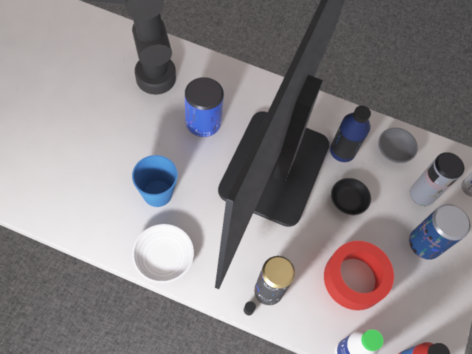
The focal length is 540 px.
[request] If you measured straight from the bottle @ [361, 343] to the bowl @ [162, 254] with a ruler, what would you get? Roughly is fine. Tell me briefly.
[reply] ~15 in
[request] What distance is point [35, 17] from the camera at? Roughly is fine. Tell me briefly.
[reply] Maybe 47 in.
[request] I want to know how far the monitor @ [308, 161] is from the camera. Roughly is fine. Tell me briefly.
[reply] Depth: 43 in.
[request] Between the monitor @ [308, 161] and the can @ [436, 178], how far is it? Roughly is fine. Answer in a sentence.
[reply] It's about 10 in.
[request] Work out which of the can @ [436, 178] and the bottle @ [361, 343] is closer to the camera. Answer in a sentence.
[reply] The bottle sits closer.
